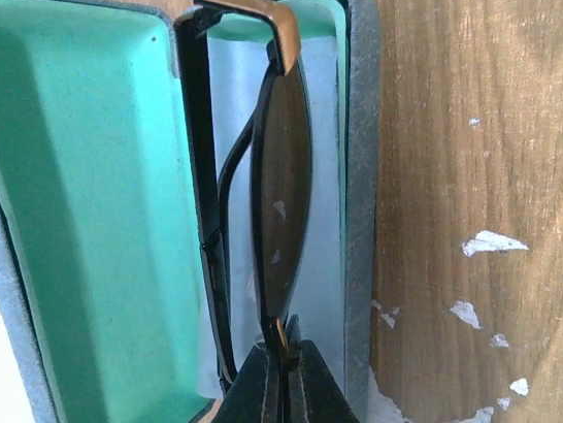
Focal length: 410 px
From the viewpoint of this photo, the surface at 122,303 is 13.3 centimetres away.
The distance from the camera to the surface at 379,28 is 10.6 centimetres.
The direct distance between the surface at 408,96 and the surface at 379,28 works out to 1.9 centimetres.
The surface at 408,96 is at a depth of 11.1 centimetres.
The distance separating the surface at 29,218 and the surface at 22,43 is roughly 4.3 centimetres.
